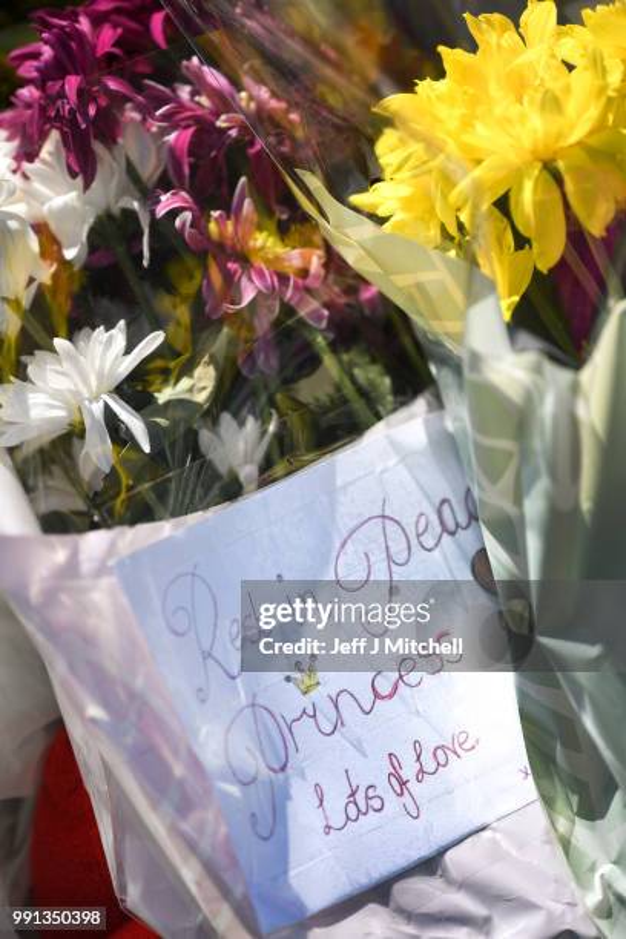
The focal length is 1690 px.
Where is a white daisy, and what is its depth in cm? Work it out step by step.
Position in the image: (100, 195)
Endpoints: (23, 217), (160, 157)
Apparent size = sqrt((160 - 23)^2 + (217 - 157)^2) = 150 px
Real size: about 5.6 cm
Distance = focal length * real size / apparent size = 1690 * 5.6 / 150 = 63.1 cm
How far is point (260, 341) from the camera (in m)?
0.633
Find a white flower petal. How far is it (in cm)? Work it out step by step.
Position in the image: (95, 439)
Endpoints: (88, 477), (94, 401)
Apparent size = sqrt((94 - 88)^2 + (477 - 401)^2) = 76 px
Real size: about 2.7 cm
Distance = focal length * real size / apparent size = 1690 * 2.7 / 76 = 60.0 cm
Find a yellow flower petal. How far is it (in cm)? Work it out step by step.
Position in the image: (540, 215)
Endpoints: (530, 168), (550, 267)
Apparent size = sqrt((550 - 530)^2 + (267 - 168)^2) = 101 px
Real size: about 3.2 cm
Distance = focal length * real size / apparent size = 1690 * 3.2 / 101 = 53.5 cm
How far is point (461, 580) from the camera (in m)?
0.602
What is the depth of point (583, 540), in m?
0.521
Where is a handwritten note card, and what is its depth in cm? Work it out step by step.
Position in the image: (349, 731)
Endpoints: (316, 468), (353, 892)
Apparent size = sqrt((353 - 316)^2 + (892 - 468)^2) = 426 px
Real size: about 14.8 cm
Distance = focal length * real size / apparent size = 1690 * 14.8 / 426 = 58.7 cm
